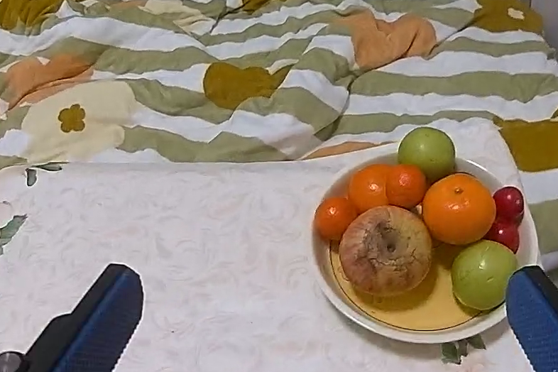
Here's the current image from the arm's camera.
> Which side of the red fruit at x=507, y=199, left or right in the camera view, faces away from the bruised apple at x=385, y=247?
right
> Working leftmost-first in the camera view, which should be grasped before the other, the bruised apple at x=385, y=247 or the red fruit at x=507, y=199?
the bruised apple
